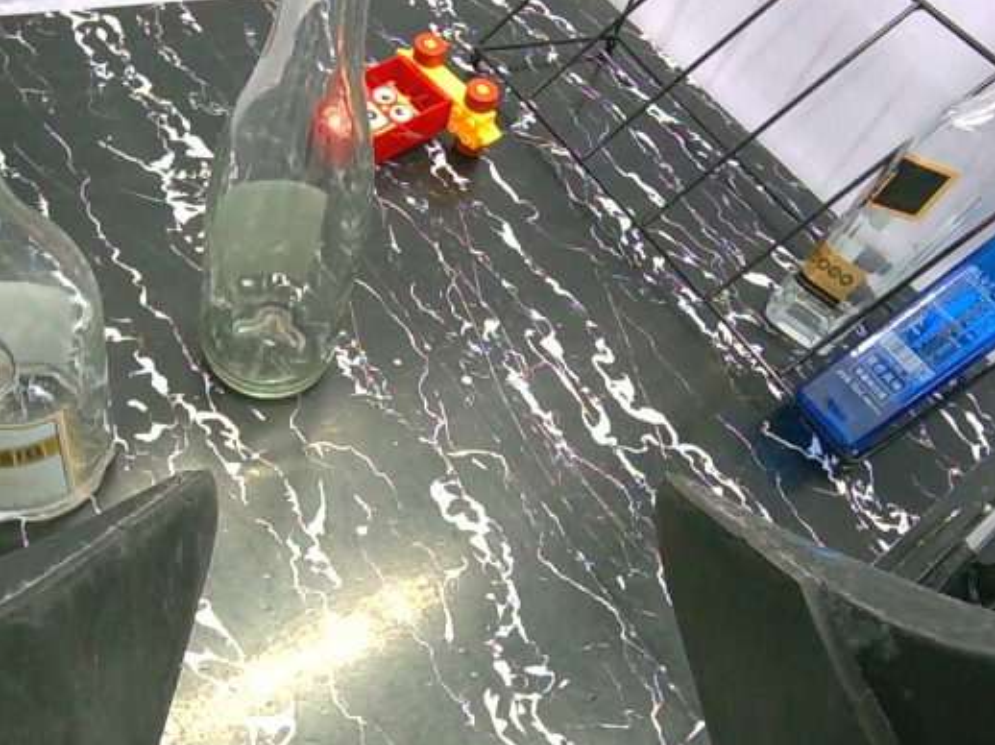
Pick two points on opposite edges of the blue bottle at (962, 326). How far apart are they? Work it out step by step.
True size ~ 5.7 cm
Edge pixels: (931, 286), (984, 354)
Size in the image = sqrt((984 - 931)**2 + (354 - 286)**2) = 86 px
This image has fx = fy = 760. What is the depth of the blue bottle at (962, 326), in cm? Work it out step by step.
Distance = focal length * true size / size in the image = 760 * 5.7 / 86 = 50.4 cm
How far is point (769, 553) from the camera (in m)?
0.101
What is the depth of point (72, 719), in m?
0.092
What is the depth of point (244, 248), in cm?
36.3
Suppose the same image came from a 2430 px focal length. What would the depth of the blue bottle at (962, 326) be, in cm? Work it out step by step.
Distance = focal length * true size / size in the image = 2430 * 5.7 / 86 = 161.1 cm
